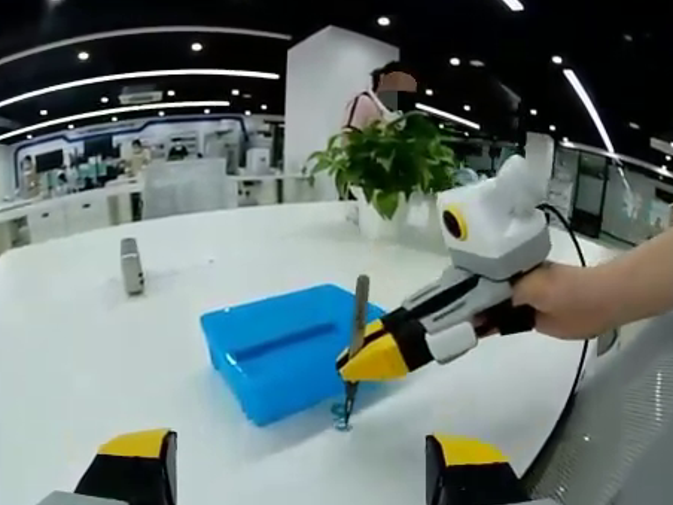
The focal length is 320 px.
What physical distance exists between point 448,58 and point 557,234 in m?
3.148

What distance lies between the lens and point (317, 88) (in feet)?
9.550

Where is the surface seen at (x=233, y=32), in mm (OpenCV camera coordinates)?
(-1143, -2708, 2961)

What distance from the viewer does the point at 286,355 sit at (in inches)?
12.46

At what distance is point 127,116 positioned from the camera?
151.52 inches

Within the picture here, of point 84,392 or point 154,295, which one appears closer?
point 84,392

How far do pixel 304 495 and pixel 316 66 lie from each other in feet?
11.288

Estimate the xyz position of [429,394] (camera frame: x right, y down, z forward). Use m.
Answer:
(0.094, 0.136, 0.277)

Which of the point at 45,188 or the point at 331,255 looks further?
the point at 45,188

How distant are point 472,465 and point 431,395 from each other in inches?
8.62

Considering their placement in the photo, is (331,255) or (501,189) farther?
(331,255)

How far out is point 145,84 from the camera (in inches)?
147.46

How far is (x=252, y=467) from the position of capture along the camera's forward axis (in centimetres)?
18.4

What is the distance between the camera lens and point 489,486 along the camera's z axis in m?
0.063

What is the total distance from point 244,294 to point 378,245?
15.66 inches

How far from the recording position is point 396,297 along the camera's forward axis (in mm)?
490

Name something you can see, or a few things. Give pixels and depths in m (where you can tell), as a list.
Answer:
- tweezers [359, 306]: 0.213 m
- blue container [273, 343]: 0.329 m
- bench [34, 343]

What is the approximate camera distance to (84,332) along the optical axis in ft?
1.002
